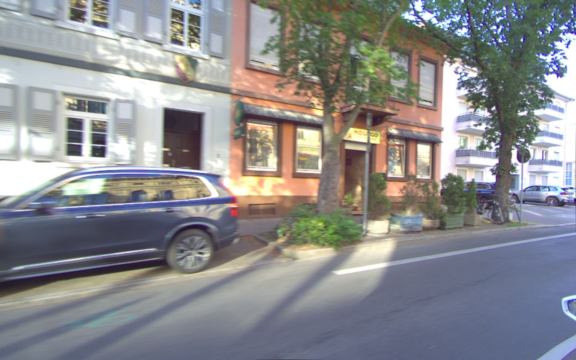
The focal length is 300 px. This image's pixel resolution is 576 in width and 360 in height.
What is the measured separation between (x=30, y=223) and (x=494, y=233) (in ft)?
39.8

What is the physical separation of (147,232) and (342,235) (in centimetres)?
439

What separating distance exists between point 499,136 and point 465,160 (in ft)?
39.4

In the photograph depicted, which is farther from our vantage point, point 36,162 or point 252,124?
point 252,124

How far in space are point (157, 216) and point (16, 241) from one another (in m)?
1.71

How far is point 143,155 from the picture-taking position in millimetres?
8661

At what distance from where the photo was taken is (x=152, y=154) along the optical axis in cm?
878

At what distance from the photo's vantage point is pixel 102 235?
14.2 ft

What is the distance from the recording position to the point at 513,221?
12.2 m

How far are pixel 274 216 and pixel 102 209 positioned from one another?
270 inches

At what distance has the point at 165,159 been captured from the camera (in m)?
10.9

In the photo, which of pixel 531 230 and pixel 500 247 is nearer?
pixel 500 247

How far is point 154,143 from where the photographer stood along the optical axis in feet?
28.9

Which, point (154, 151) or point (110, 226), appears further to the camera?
point (154, 151)

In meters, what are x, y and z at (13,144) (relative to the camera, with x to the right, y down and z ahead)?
(-6.77, -0.89, 7.24)

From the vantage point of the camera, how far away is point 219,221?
565cm

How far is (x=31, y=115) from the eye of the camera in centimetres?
735

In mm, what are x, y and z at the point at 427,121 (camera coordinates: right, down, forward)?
(6964, -2989, 14995)

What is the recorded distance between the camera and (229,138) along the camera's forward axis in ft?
32.6

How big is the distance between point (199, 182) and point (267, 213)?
5.40 m

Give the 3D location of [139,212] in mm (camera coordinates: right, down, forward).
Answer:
(-2362, 451, 4611)

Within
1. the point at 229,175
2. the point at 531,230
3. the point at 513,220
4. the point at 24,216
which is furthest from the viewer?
the point at 513,220

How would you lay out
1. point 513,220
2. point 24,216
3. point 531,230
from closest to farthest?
point 24,216
point 531,230
point 513,220
